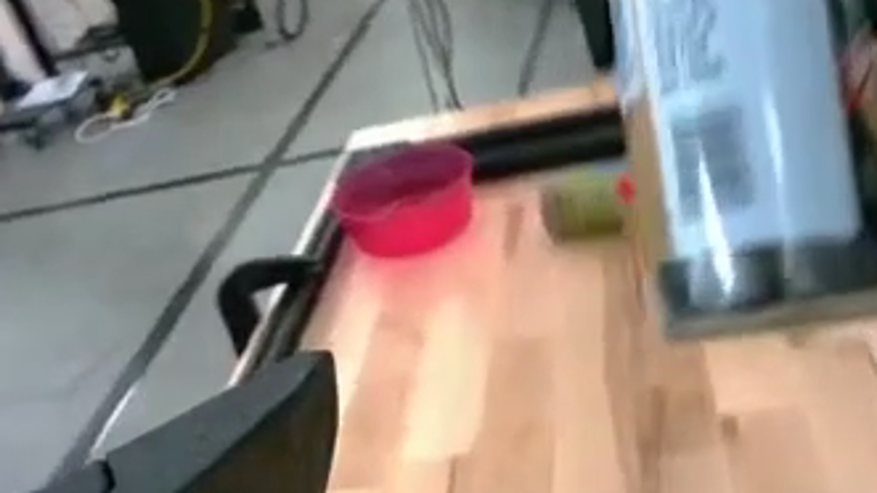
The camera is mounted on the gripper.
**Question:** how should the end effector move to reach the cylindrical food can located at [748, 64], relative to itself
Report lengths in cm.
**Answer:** right by 3.3 centimeters, up by 2.8 centimeters, forward by 8.1 centimeters

